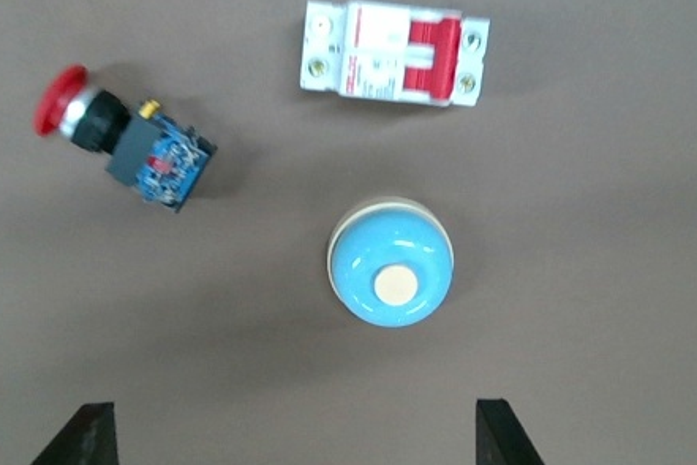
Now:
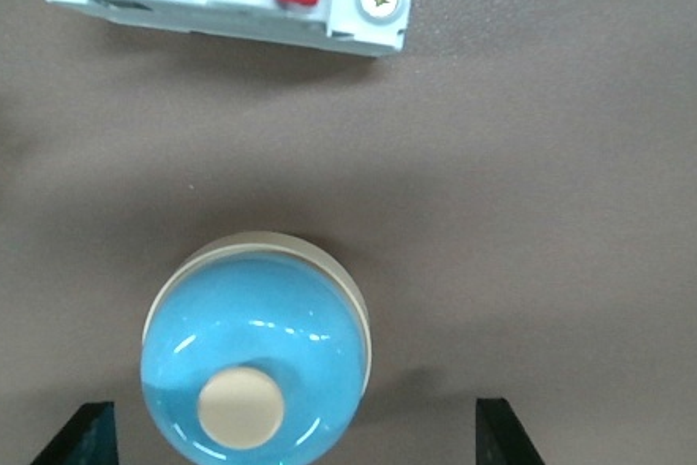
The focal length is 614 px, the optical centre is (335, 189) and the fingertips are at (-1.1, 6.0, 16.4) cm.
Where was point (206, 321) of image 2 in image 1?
[372, 243]
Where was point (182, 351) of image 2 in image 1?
[361, 258]
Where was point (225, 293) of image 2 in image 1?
[381, 229]
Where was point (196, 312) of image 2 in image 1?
[366, 239]
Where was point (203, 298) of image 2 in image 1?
[370, 232]
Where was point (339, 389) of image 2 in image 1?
[441, 275]
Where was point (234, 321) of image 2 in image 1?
[388, 243]
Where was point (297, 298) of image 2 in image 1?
[419, 230]
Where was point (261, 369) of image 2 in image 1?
[405, 265]
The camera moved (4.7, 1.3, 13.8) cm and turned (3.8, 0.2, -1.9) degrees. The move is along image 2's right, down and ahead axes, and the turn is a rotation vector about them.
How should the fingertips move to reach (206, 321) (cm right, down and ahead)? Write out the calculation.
Match in image 1: (372, 243)
Lens distortion: small
Without the rotation = (372, 243) rotated by (-3.8, -0.2, 1.9) degrees = (368, 285)
Shift in x = 368 - 206 = 162 px
Pixels from centre = 368 - 335 = 33 px
Depth = (focal length * move right - pixels from centre * move ahead) / shift = (614 * 4.7 - 33 * 13.8) / 162 = (2885.8 - 455.4) / 162 = 2430.4 / 162 = 15.0 cm
Right of the camera = (x - centre x) * depth / focal length = (206 - 335) * 15.0 / 614 = -3.2 cm
Down from the camera = (y - centre y) * depth / focal length = (321 - 189) * 15.0 / 614 = 3.2 cm
From the fingertips = (right, down, depth) - fingertips = (-3.2, 3.2, 15.0) - (-1.1, 6.0, 16.4) = (-2.1, -2.8, -1.4) cm
Between the fingers? no
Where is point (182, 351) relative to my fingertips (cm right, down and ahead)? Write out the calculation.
Match in image 1: (361, 258)
Lens distortion: small
Without the rotation = (361, 258) rotated by (-3.8, -0.2, 1.9) degrees = (356, 300)
Shift in x = 356 - 182 = 174 px
Pixels from centre = 356 - 335 = 21 px
Depth = (focal length * move right - pixels from centre * move ahead) / shift = (614 * 4.7 - 21 * 13.8) / 174 = (2885.8 - 289.8) / 174 = 2596 / 174 = 14.9 cm
Right of the camera = (x - centre x) * depth / focal length = (182 - 335) * 14.9 / 614 = -3.7 cm
Down from the camera = (y - centre y) * depth / focal length = (351 - 189) * 14.9 / 614 = 3.9 cm
From the fingertips = (right, down, depth) - fingertips = (-3.7, 3.9, 14.9) - (-1.1, 6.0, 16.4) = (-2.6, -2.1, -1.5) cm
Between the fingers? no
